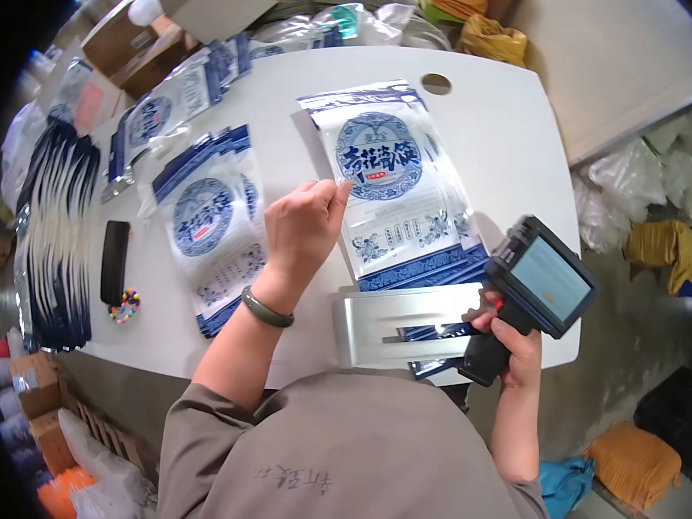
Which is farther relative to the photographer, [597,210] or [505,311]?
[597,210]

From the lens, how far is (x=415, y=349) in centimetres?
32.8

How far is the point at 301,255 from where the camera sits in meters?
0.277

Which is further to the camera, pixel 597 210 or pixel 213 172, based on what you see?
pixel 597 210

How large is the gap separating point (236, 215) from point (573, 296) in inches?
18.20

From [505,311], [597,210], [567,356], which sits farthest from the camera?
[597,210]

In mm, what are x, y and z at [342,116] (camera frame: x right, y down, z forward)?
(-9, -175, 293)

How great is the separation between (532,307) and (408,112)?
31.0 centimetres

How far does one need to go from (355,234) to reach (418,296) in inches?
5.12

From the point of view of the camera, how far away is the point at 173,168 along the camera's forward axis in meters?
0.383

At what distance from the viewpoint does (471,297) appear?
0.370 metres

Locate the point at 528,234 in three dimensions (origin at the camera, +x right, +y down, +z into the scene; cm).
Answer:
(19.6, -3.0, 23.7)

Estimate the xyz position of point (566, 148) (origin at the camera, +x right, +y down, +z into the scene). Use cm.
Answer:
(90.3, -49.5, 75.6)

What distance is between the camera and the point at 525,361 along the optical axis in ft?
0.803

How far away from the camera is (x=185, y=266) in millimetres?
365

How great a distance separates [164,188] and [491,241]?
21.66 inches

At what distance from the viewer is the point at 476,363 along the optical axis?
30.2 centimetres

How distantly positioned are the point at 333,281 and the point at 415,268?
116mm

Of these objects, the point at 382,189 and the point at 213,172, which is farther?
the point at 213,172

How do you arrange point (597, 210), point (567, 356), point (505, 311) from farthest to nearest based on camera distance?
point (597, 210), point (567, 356), point (505, 311)

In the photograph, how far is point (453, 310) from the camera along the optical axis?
36.1cm

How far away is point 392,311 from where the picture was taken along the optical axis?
1.184 feet

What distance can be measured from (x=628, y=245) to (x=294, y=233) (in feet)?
5.585
